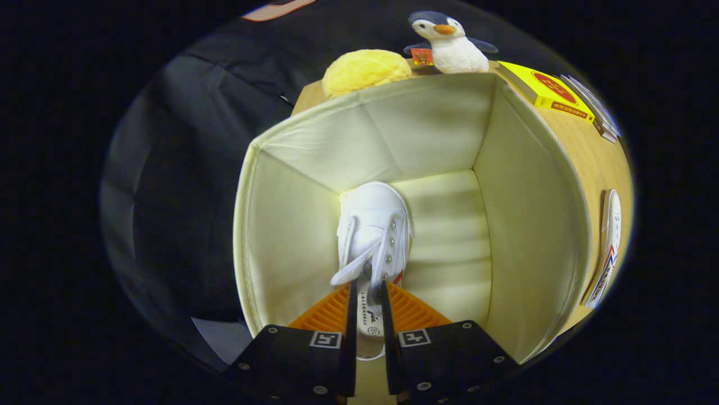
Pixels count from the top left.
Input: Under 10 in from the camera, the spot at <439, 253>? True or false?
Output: True.
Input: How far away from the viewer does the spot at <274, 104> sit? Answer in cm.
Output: About 60.1 cm.
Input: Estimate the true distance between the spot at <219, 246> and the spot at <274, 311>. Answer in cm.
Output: About 67.8 cm.
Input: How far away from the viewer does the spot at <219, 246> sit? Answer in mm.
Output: About 553 mm.
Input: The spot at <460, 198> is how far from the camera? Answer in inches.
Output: About 7.9 in.
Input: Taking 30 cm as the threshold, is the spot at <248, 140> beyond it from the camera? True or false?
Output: True.
